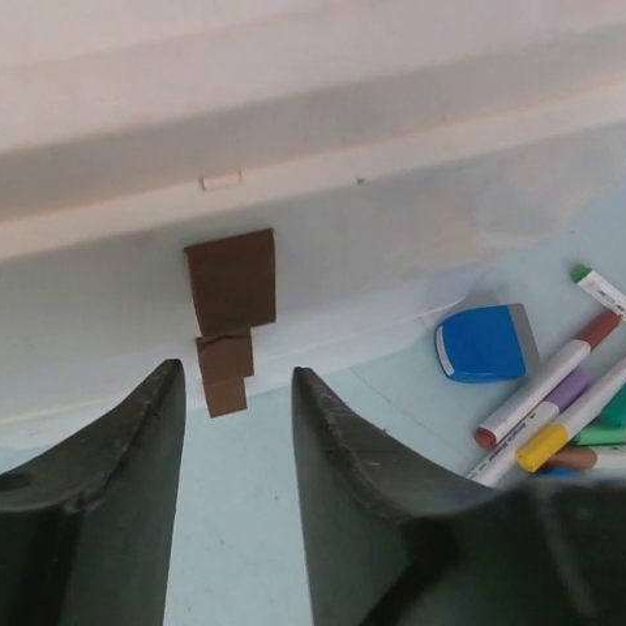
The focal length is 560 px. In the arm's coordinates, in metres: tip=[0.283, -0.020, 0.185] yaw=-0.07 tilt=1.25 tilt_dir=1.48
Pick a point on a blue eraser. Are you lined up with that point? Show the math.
Blue eraser: pixel (487, 352)
Where the gripper would land, going straight down: (220, 461)
Gap right in the image ≈ 0.152 m
Gap up in the image ≈ 0.058 m
Image right, in the arm's axes = (cos(yaw), sin(yaw)) = (cos(-0.07), sin(-0.07)) = (0.998, -0.070)
Image up, in the arm's axes = (-sin(yaw), cos(yaw)) = (0.070, 0.998)
Move = gap right * image right + gap up * image up = 0.152 * (0.998, -0.070) + 0.058 * (0.070, 0.998) = (0.156, 0.047) m
New position = tip + move = (0.283, -0.020) + (0.156, 0.047) = (0.439, 0.027) m
Distance to move = sqrt(0.156^2 + 0.047^2) = 0.163 m
Lined up (within 0.02 m)? 0.163 >= 0.02, so no
